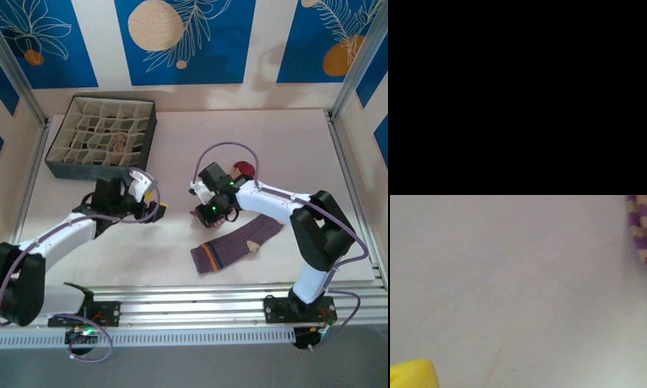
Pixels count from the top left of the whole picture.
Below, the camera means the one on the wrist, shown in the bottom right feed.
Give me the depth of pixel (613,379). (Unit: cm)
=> 20.6cm
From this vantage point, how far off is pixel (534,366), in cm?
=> 20.6cm
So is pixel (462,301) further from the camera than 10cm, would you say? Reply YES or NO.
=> YES
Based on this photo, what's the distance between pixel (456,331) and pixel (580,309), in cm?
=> 6.8cm
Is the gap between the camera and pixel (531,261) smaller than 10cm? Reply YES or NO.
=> NO
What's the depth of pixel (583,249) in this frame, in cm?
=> 23.2cm
